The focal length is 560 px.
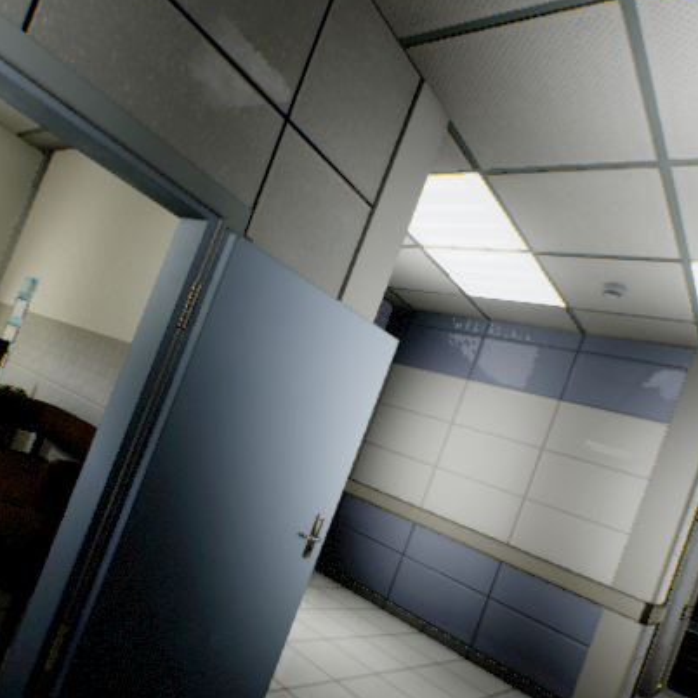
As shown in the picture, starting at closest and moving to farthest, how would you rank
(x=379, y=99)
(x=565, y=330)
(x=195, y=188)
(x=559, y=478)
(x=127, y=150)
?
1. (x=127, y=150)
2. (x=195, y=188)
3. (x=379, y=99)
4. (x=559, y=478)
5. (x=565, y=330)

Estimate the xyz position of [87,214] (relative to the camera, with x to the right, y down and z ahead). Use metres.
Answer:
(-2.34, -1.17, 5.08)

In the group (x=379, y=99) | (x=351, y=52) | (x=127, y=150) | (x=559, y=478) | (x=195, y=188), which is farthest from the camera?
(x=559, y=478)

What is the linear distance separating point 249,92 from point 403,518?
460 centimetres

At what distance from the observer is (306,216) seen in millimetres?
2569

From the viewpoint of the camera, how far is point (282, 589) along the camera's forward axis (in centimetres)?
256

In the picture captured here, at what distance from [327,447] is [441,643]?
3.56 metres

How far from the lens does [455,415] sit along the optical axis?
5956 millimetres

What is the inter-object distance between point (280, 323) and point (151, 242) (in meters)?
2.31

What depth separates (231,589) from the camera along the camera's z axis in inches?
92.3

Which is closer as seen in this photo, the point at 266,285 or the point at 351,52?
the point at 266,285

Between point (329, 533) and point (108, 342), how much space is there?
348 cm

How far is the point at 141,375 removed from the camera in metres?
2.10

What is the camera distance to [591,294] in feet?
15.2

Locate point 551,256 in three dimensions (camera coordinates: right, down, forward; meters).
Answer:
(1.47, -0.64, 4.26)

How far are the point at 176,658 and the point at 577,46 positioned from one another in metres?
3.03

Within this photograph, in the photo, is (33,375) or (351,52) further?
(33,375)

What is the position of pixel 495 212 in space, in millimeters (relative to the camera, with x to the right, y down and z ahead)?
(982, -887, 3965)

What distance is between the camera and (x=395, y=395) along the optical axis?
6.50 metres

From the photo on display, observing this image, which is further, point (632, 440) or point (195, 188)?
point (632, 440)

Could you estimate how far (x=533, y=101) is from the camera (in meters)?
2.86

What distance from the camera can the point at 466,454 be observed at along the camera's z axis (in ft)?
18.8

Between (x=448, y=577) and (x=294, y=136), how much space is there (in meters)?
4.44
